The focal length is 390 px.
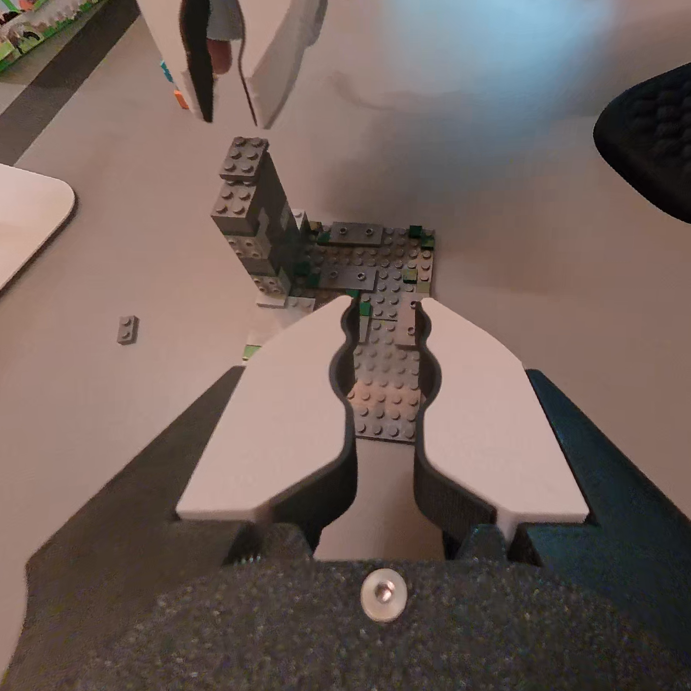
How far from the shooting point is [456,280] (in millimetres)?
221

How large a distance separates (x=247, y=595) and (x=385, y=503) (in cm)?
13.8

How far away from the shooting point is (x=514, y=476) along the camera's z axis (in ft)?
0.22

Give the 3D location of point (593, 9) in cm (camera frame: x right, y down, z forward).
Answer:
(22.4, -30.2, 30.9)

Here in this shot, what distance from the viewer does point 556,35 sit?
0.989 ft

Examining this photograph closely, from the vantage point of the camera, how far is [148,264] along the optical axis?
0.26 metres

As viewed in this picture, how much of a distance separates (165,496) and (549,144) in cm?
30.6

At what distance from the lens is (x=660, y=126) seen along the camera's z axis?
222mm

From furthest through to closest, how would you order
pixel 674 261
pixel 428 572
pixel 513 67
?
1. pixel 513 67
2. pixel 674 261
3. pixel 428 572

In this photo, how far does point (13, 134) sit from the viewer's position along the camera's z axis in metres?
0.33

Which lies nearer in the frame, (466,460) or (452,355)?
(466,460)

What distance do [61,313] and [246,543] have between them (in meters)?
0.25

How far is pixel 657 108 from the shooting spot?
8.98 inches

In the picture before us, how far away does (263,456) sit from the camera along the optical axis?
7.4cm

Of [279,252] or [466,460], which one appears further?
[279,252]

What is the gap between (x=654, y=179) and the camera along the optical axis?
0.21m

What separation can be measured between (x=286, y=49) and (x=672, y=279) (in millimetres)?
232

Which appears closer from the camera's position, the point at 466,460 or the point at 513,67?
the point at 466,460

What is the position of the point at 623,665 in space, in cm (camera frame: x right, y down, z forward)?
(3.2, 3.6, 4.2)

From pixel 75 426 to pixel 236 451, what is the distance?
187mm

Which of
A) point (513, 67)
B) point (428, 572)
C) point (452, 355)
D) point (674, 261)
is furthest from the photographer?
point (513, 67)

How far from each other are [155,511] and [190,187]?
0.878 feet

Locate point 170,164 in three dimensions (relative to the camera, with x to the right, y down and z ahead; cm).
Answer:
(-12.5, -13.3, 29.5)
